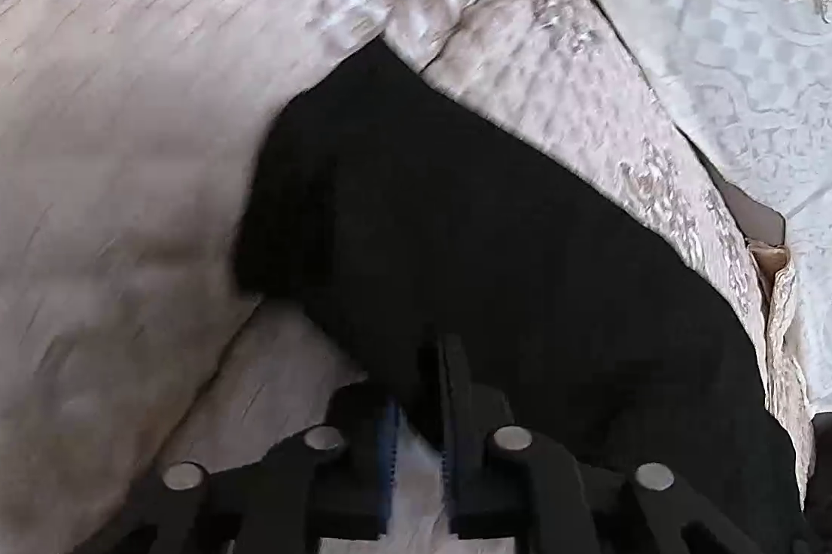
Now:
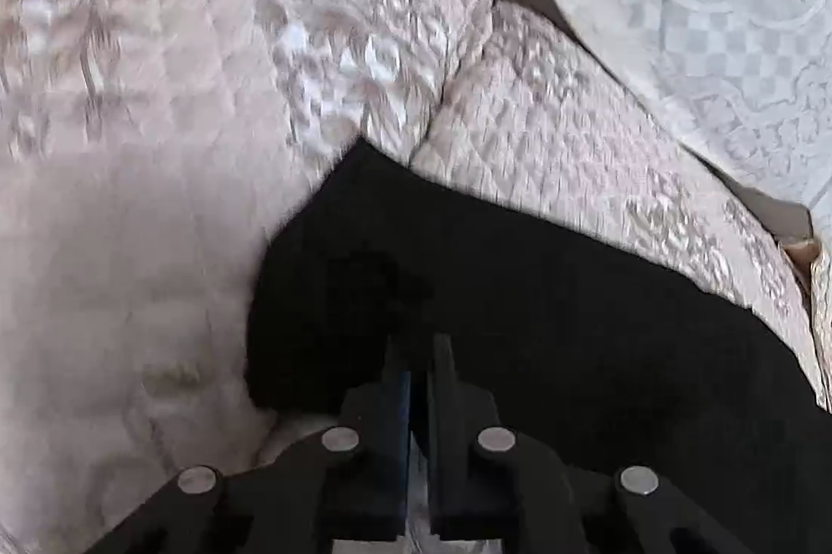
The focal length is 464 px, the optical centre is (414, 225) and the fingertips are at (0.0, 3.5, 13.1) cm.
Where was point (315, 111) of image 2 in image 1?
[341, 2]
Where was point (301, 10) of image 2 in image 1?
out of view
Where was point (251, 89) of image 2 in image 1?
out of view
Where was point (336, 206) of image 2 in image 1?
[348, 97]
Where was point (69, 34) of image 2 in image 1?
out of view
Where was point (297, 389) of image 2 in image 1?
[284, 282]
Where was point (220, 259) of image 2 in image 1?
[225, 124]
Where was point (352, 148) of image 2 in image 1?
[370, 43]
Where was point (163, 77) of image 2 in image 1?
out of view
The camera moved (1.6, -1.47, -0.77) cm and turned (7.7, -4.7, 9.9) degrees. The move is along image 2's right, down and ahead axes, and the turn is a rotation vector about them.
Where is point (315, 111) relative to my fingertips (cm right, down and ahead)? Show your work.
Same point in image 1: (341, 2)
Lens distortion: too large to triangulate
Depth ≈ 22.0 cm
Right of the camera ≈ -4.9 cm
Down from the camera ≈ -5.6 cm
From the fingertips = (right, down, depth) - fingertips = (-4.9, -5.6, 22.0) - (0.0, 3.5, 13.1) = (-4.9, -9.1, 8.9) cm
Is that point where the fingertips would close? no
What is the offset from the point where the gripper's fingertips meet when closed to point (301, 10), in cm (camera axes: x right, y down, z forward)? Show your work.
Same point in image 1: out of view, so can't triangulate
Depth ≈ 25.6 cm
Right of the camera ≈ -6.9 cm
Down from the camera ≈ -13.1 cm
From the fingertips = (right, down, depth) - fingertips = (-6.9, -13.1, 25.6) - (0.0, 3.5, 13.1) = (-6.9, -16.6, 12.5) cm
Is that point where the fingertips would close? no
